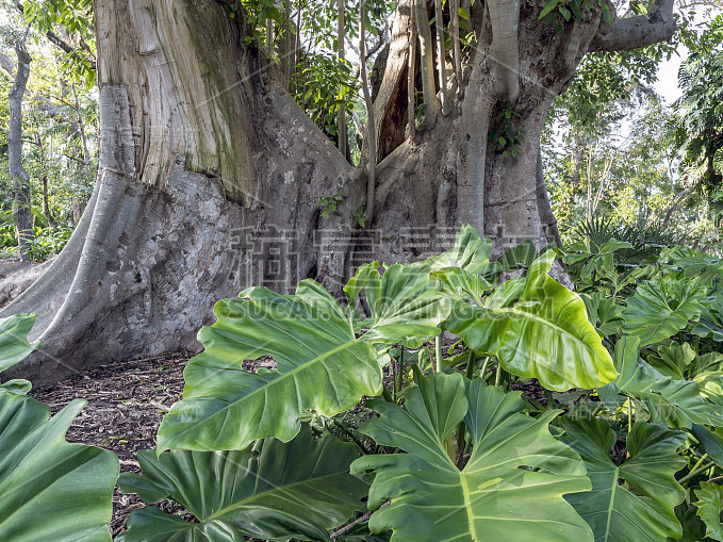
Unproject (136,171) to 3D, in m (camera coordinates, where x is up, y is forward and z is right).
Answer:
(0.58, 2.82, -1.31)

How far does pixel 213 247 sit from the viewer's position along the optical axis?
2.93m

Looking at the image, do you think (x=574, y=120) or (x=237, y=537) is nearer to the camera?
(x=237, y=537)

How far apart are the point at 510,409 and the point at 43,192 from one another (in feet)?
28.6

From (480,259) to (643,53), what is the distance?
5115 millimetres

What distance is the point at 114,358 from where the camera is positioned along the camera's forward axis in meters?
2.63

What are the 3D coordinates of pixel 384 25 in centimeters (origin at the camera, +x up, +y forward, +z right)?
(239, 457, 23)

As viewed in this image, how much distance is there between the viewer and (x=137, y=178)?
2810 mm

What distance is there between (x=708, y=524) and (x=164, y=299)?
8.75 feet

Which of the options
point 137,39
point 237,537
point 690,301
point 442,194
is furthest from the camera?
point 442,194

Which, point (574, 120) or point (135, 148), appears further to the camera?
point (574, 120)

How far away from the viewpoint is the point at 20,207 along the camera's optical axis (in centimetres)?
645

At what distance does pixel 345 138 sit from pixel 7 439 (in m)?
3.42

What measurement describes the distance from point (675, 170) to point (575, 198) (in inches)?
202

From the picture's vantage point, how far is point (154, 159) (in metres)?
2.82

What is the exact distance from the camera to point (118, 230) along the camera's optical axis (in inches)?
105

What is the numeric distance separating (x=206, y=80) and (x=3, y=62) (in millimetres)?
7760

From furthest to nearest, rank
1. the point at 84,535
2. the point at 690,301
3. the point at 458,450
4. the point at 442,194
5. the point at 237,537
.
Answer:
1. the point at 442,194
2. the point at 690,301
3. the point at 458,450
4. the point at 237,537
5. the point at 84,535

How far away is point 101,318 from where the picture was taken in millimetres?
2585

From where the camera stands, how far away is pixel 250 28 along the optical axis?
11.1ft

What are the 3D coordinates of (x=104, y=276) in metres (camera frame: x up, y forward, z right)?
(-0.03, 2.60, -1.37)

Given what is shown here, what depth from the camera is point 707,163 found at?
670cm

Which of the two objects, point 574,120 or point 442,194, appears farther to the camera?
point 574,120
